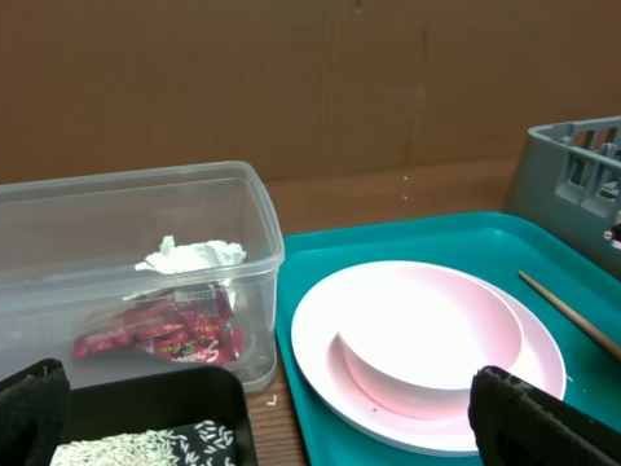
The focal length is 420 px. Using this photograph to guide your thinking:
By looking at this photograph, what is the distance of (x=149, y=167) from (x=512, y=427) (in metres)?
0.576

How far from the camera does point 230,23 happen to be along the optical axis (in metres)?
0.513

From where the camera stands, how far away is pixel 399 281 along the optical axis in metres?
0.382

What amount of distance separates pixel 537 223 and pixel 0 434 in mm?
533

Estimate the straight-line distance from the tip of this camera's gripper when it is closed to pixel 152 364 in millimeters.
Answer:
199

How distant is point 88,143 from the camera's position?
54.3cm

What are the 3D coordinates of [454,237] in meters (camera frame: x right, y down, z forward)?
(0.158, 0.005, 0.480)

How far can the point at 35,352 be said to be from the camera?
0.780ft

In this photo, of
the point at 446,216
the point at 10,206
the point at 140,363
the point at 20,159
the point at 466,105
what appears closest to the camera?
the point at 140,363

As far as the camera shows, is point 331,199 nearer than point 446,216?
No

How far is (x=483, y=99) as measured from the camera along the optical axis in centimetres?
64.9

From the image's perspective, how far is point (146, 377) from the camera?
9.59 inches

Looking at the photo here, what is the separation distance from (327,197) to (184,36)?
274 millimetres

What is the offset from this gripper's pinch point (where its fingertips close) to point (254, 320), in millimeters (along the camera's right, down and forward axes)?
(-27, 22, 175)

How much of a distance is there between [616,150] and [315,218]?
0.379 m

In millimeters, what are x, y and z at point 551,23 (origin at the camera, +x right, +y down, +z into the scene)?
(337, -294, 620)

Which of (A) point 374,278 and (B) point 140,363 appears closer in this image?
(B) point 140,363

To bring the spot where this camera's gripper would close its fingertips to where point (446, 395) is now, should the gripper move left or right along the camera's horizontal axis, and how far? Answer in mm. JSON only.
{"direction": "right", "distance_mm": 86}

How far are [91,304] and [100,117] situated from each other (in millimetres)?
389

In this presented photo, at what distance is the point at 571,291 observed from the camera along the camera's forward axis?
40.1cm

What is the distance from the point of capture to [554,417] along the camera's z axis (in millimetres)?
74

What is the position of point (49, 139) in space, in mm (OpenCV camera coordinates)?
(-348, -125, 529)

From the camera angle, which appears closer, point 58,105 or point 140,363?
point 140,363

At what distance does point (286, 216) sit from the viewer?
1.742 feet

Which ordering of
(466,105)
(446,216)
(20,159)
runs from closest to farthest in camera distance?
(446,216) < (20,159) < (466,105)

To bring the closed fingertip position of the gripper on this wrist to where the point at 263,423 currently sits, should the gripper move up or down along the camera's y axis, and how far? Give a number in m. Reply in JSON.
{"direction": "down", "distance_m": 0.092}

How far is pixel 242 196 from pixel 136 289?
0.177 metres
